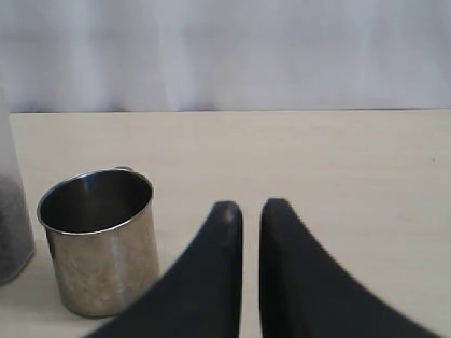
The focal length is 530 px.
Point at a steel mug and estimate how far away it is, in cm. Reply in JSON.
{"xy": [96, 214], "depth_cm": 44.9}
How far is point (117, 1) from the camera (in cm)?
68.5
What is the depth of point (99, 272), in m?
0.38
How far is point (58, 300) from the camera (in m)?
0.42
